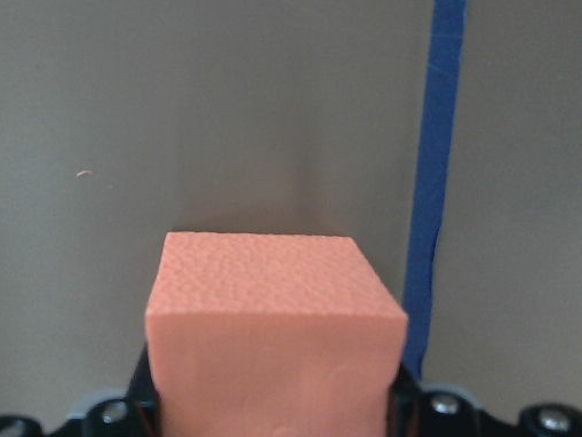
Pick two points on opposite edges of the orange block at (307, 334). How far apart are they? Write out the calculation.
True size: about 5.8 cm
Endpoints: (146, 334), (405, 334)
Apparent size = 405 - 146 = 259 px
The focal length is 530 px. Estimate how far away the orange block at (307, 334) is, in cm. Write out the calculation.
Depth = focal length * true size / apparent size = 530 * 5.8 / 259 = 11.9 cm
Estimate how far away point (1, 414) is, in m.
0.190
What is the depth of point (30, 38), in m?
0.166
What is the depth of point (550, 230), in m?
0.170
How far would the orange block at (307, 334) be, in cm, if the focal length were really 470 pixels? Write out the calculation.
Depth = focal length * true size / apparent size = 470 * 5.8 / 259 = 10.5 cm
